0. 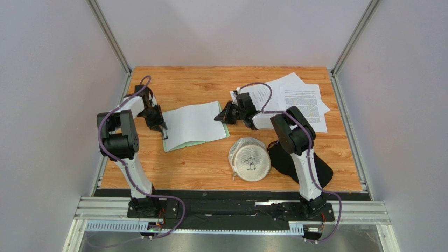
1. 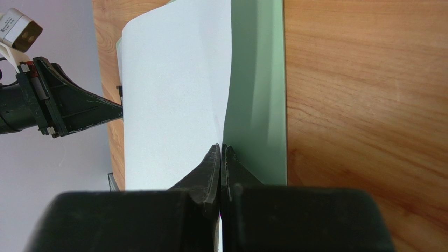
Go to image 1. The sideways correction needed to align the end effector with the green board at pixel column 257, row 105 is 2 centimeters to the right.
